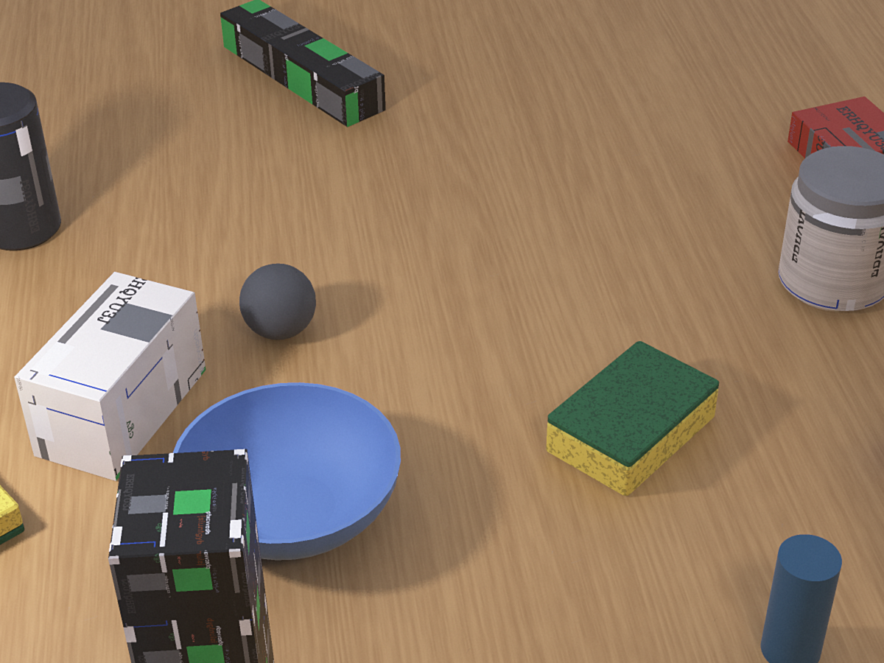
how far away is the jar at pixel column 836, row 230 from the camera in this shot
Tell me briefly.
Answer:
Roughly 1.102 m.
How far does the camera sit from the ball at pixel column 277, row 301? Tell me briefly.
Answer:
About 1.096 m.
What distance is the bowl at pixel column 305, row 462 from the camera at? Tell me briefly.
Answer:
Maybe 1.026 m.
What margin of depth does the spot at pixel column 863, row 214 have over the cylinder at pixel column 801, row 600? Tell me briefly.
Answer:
The spot at pixel column 863, row 214 is farther by 0.241 m.
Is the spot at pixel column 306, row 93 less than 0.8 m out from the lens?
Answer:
No.
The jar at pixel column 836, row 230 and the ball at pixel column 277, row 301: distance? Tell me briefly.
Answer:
Straight line: 0.409 m.
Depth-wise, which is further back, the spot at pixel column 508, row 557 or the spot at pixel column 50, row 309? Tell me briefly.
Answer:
The spot at pixel column 50, row 309 sits farther back.
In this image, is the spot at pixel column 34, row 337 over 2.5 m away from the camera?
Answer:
No.
